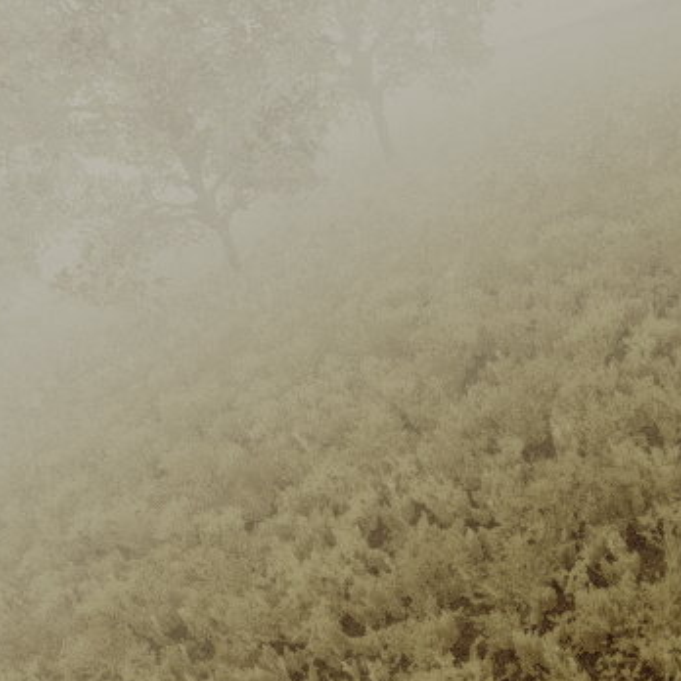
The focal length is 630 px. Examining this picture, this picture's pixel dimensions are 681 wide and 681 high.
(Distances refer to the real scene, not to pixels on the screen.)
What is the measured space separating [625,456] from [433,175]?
1411 centimetres

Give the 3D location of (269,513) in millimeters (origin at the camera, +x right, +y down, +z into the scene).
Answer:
(-805, 2008, 7086)

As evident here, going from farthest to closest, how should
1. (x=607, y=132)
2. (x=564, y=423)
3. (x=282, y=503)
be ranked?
(x=607, y=132) → (x=282, y=503) → (x=564, y=423)

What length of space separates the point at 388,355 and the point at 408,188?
983 cm

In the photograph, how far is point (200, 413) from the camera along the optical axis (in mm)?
10220

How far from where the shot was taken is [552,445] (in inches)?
238

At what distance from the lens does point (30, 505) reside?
908cm

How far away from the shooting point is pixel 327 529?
6.09m

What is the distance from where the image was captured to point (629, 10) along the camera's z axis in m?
32.3

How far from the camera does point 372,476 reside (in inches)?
252

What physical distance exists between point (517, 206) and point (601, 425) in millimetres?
6718

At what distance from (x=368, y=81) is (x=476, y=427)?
17.3m

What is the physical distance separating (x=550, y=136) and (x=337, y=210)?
6.40m

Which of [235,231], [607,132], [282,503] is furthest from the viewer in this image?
[235,231]

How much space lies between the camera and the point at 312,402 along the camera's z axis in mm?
8353

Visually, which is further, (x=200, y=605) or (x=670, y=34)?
(x=670, y=34)

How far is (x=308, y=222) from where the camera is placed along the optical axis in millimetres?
19753

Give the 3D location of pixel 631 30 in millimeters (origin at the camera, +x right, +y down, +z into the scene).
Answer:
(12383, -12807, 27744)

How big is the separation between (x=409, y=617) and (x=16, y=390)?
43.5ft

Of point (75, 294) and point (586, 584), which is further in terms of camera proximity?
point (75, 294)

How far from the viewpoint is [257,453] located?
800 cm

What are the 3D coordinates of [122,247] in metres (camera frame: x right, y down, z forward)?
(-5.06, -2.02, 16.24)

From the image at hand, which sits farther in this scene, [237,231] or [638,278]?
[237,231]
